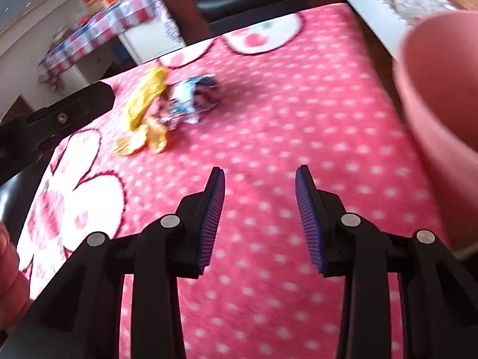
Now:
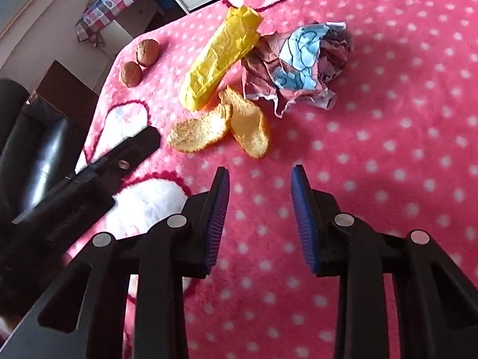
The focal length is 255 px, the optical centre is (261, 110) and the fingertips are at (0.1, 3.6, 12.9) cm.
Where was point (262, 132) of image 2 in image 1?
[164, 140]
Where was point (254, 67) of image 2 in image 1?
[162, 102]
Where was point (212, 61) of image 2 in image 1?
[139, 100]
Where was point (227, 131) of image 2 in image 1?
[145, 141]
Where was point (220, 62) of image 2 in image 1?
[143, 100]
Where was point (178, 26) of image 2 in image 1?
[125, 76]
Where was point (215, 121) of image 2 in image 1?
[140, 136]
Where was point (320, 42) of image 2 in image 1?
[196, 86]
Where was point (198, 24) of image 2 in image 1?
[139, 76]
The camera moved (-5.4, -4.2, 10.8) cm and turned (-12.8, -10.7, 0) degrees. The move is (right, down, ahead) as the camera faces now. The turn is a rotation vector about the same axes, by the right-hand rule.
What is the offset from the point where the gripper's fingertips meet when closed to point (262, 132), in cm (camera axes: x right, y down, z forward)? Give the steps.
In image 1: (164, 140)
Lens distortion: small
With the camera's turn undone = (164, 140) rotated by (12.8, 10.7, 0) degrees = (216, 83)
Parallax in y = 83 - 132 = -49 px
Pixels from centre = 83 - 110 = -27 px
Depth = (focal length * move down - pixels from centre * move ahead) / parallax = (255 * (-4.2) - (-27) * 10.8) / (-49) = (-1071 - (-291.6)) / (-49) = -779.4 / (-49) = 15.9 cm
Right of the camera = (x - centre x) * depth / focal length = (262 - 261) * 15.9 / 255 = 0.1 cm
Down from the camera = (y - centre y) * depth / focal length = (132 - 110) * 15.9 / 255 = 1.4 cm
Offset = (right, down, depth) - fingertips = (0.1, 1.4, 15.9) - (0.1, 3.6, 12.9) = (0.0, -2.2, 3.0) cm
Is that point where the fingertips would close? no
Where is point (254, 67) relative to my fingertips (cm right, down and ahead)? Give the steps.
In image 1: (162, 102)
Lens distortion: too large to triangulate
Depth by eye ~ 17.3 cm
Right of the camera = (x - centre x) * depth / focal length = (254 - 261) * 17.3 / 255 = -0.5 cm
Down from the camera = (y - centre y) * depth / focal length = (67 - 110) * 17.3 / 255 = -2.9 cm
Offset = (right, down, depth) - fingertips = (-0.5, -2.9, 17.3) - (0.1, 3.6, 12.9) = (-0.6, -6.5, 4.4) cm
Is that point where the fingertips would close? no
